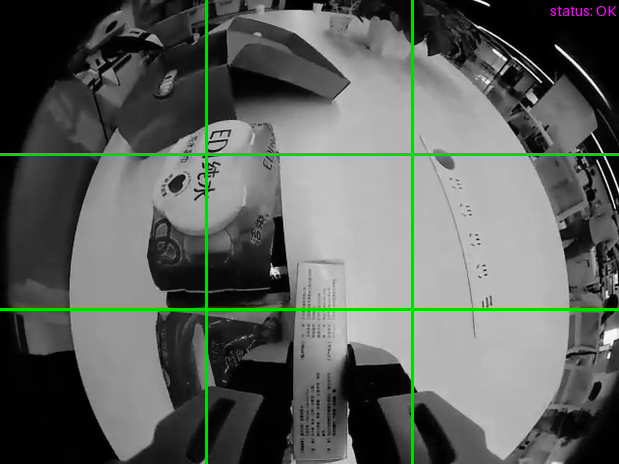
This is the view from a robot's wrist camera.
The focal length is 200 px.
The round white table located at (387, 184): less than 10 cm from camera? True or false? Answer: false
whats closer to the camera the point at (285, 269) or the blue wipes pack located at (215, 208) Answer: the blue wipes pack located at (215, 208)
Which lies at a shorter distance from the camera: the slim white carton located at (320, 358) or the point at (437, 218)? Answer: the slim white carton located at (320, 358)
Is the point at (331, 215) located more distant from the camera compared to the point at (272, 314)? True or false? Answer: true
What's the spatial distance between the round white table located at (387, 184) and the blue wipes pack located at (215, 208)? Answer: 18.0 cm
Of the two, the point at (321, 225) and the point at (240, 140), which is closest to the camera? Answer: the point at (240, 140)
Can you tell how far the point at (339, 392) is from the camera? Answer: 8.1 cm
